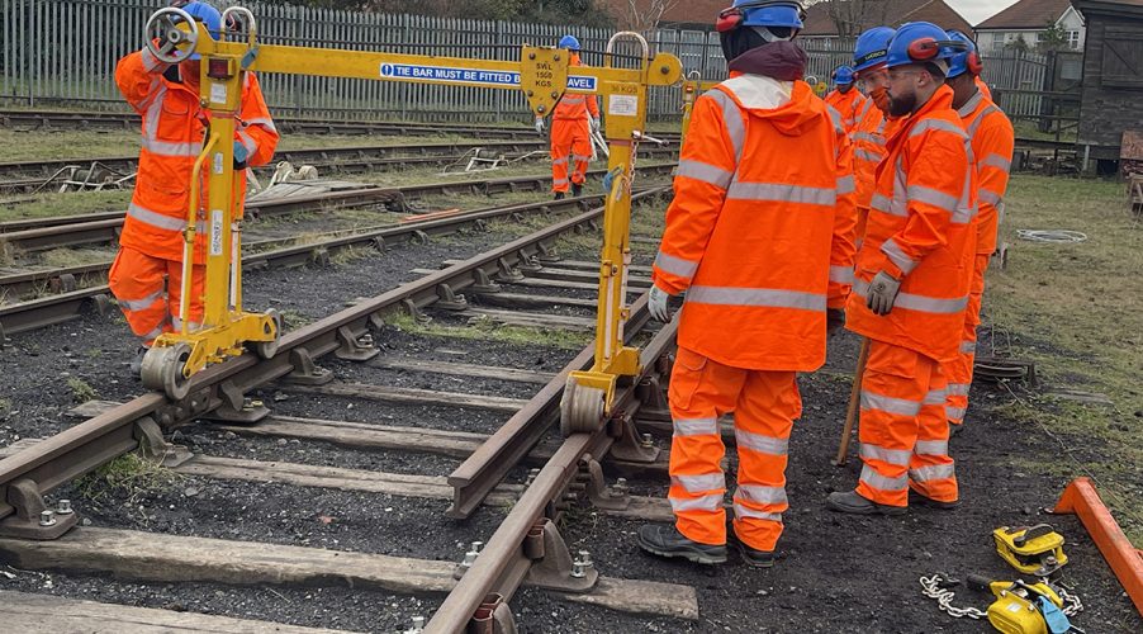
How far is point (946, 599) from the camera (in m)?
4.250
